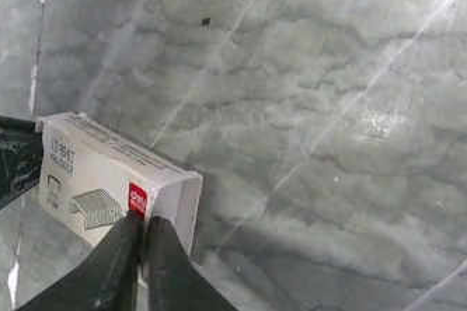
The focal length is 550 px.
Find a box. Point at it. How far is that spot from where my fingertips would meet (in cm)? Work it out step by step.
Where the fingertips would meet: at (144, 231), depth ~ 14.9 cm
Box: at (100, 175), depth ~ 15.7 cm
Ahead = object depth - fingertip depth = 15.7 - 14.9 = 0.8 cm
Right of the fingertips ~ -1.3 cm
Down from the fingertips ~ -1.5 cm
Total distance = sqrt(ahead**2 + right**2 + down**2) = sqrt(0.8**2 + (-1.3)**2 + (-1.5)**2) = 2.1 cm
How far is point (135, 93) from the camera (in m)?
0.16
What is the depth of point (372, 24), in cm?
11.4
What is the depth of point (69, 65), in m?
0.18
